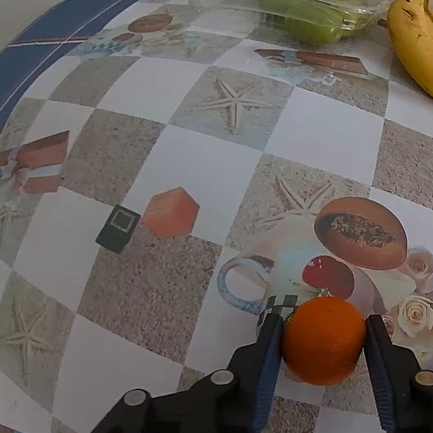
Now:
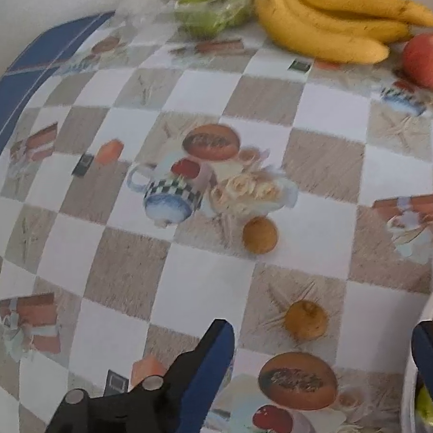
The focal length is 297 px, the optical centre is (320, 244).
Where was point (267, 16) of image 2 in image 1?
[408, 40]
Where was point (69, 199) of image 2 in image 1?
[96, 291]
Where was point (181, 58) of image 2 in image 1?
[283, 66]
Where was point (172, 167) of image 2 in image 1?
[305, 271]
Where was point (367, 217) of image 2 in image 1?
out of view
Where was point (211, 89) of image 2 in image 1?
[346, 133]
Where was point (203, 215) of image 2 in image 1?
hidden
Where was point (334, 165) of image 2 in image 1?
out of view
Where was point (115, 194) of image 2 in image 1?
[194, 306]
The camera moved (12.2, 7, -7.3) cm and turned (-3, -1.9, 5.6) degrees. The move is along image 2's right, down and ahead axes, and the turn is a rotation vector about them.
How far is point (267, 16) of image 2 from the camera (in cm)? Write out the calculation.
In image 1: (408, 40)
Lens distortion: too large to triangulate
Depth by eye ≈ 25.5 cm
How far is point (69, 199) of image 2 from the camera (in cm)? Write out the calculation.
In image 1: (96, 291)
Lens distortion: too large to triangulate
Depth by eye ≈ 19.7 cm
